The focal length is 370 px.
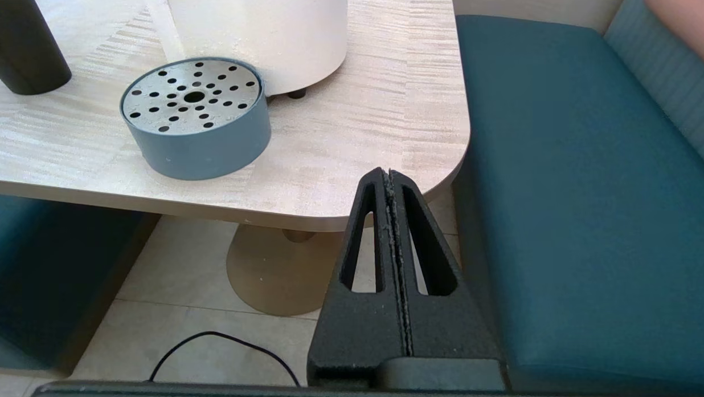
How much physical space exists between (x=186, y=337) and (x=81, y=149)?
782mm

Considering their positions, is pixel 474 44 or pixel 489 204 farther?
pixel 474 44

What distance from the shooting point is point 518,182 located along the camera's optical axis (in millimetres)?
759

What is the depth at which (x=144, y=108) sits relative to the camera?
30.9cm

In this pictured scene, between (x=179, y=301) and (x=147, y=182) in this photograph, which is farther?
(x=179, y=301)

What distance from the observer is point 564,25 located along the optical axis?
125.1cm

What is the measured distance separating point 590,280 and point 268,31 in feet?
2.05

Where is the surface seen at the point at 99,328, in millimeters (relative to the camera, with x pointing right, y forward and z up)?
(-684, 982, -350)

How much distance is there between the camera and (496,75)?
102.6 cm

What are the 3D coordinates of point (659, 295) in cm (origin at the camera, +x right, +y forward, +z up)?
(50.9, 60.0, -16.1)

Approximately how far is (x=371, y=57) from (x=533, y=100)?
0.66 metres

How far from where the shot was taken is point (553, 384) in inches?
22.28

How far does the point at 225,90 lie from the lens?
0.33 meters

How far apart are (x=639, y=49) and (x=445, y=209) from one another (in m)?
0.76

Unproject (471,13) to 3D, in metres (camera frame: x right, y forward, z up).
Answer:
(0.425, 1.295, 0.656)

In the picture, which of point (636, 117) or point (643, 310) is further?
point (636, 117)

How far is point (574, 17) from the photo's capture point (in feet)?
4.14

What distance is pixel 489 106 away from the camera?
3.046 feet

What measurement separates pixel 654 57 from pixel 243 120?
1.26m

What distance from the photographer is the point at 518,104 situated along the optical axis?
0.94 m

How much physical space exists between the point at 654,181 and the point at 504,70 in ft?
1.56

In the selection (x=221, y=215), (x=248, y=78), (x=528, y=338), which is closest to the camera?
(x=221, y=215)

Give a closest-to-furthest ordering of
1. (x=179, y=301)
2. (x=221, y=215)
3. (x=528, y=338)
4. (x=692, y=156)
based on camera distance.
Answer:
(x=221, y=215) → (x=528, y=338) → (x=692, y=156) → (x=179, y=301)
